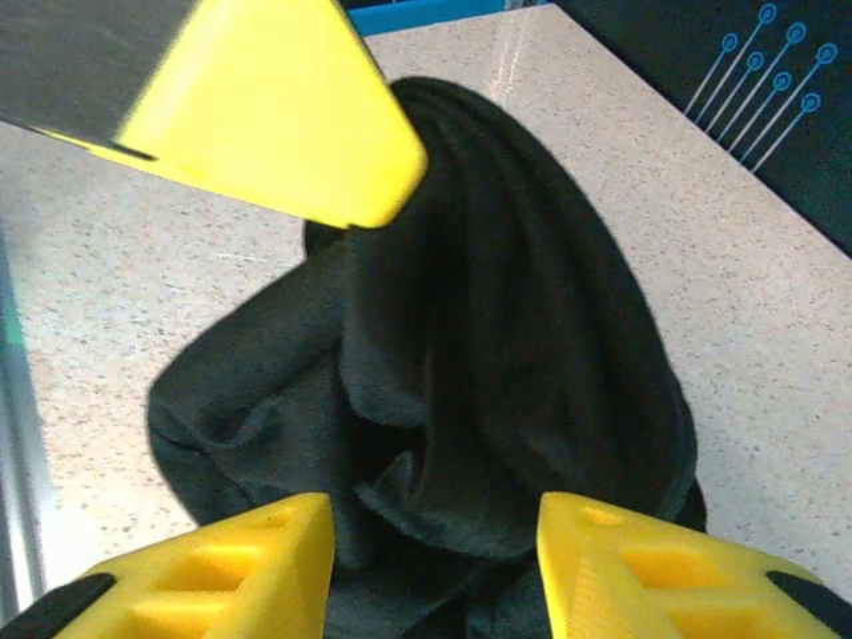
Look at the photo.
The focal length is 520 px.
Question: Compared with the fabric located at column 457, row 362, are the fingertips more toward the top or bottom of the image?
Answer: Bottom.

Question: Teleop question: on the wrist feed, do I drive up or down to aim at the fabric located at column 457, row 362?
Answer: Up.

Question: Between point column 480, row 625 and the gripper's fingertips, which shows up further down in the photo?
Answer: Point column 480, row 625.

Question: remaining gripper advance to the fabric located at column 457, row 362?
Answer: 0.023 m.

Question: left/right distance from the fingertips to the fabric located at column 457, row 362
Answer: Right by 0.004 m.

